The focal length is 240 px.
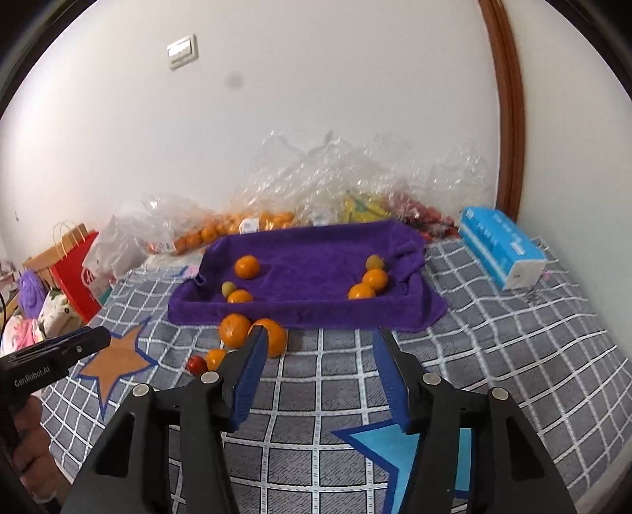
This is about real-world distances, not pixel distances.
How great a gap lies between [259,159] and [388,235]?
302 millimetres

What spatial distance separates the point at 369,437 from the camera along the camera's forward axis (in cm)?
16.6

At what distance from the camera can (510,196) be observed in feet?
1.573

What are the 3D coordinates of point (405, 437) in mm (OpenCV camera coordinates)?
(72, 142, 161)

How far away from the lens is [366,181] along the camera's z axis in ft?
1.417

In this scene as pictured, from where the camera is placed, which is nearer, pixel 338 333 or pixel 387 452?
pixel 387 452

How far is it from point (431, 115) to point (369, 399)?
57.1 centimetres

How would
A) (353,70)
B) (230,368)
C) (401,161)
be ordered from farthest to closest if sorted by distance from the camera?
(401,161)
(353,70)
(230,368)

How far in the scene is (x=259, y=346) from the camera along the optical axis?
0.329 feet

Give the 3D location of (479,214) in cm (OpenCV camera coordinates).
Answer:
(26.5, -9.2, 33.7)

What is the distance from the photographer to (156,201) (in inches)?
15.95

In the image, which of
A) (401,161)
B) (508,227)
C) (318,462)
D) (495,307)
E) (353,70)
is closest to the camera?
(318,462)

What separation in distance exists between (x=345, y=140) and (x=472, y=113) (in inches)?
13.17

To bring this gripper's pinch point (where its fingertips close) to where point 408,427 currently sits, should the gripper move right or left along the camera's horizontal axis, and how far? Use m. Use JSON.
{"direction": "right", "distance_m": 0.027}

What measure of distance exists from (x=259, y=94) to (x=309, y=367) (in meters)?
0.544

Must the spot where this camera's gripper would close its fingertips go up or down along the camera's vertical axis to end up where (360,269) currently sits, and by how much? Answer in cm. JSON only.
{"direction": "up", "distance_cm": 3.6}

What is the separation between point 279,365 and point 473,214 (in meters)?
0.371

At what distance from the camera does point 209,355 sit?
0.240 metres

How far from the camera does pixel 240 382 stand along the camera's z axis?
7.5 cm

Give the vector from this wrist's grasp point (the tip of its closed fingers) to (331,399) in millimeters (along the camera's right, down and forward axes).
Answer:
(9, 87, 78)

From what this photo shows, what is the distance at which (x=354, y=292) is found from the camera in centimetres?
29.1

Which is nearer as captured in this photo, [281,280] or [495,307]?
[495,307]

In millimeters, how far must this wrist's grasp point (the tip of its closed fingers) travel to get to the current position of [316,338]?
153

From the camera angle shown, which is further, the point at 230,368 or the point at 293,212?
the point at 293,212

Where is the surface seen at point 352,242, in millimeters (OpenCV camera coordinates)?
(58, -49, 435)

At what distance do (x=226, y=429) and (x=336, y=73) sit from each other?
0.588 m

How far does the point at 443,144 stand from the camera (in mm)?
471
